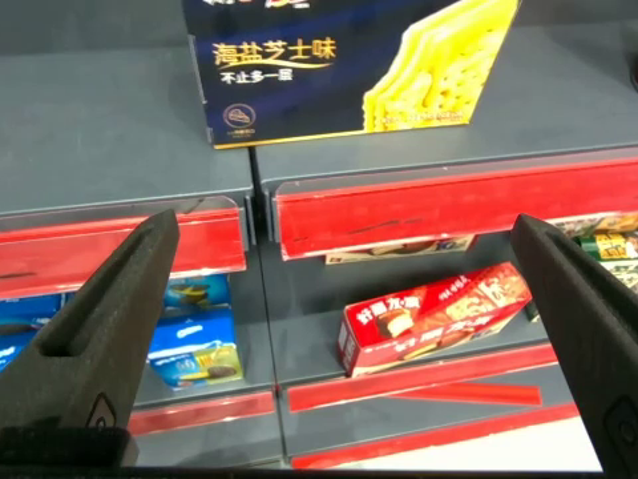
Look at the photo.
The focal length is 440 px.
The red box at (439, 319) or the dark blue cracker box at (346, 67), farther from camera? red box
Point (488, 68) or point (594, 208), farther from camera? point (594, 208)
Point (422, 23) or point (436, 201), farther from camera? point (436, 201)
Point (315, 189) and point (148, 63): how much farther off is the second one? I need it in centimetres. Leave out the unit. 4.7
What's the z-distance of point (138, 117) from the camera? I need it in centimetres. Leave out the unit. 25.2
Give an estimate of the distance between the red box at (439, 319) and the dark blue cracker box at (346, 67). I need it in centimetres. Leave out the unit. 36.6
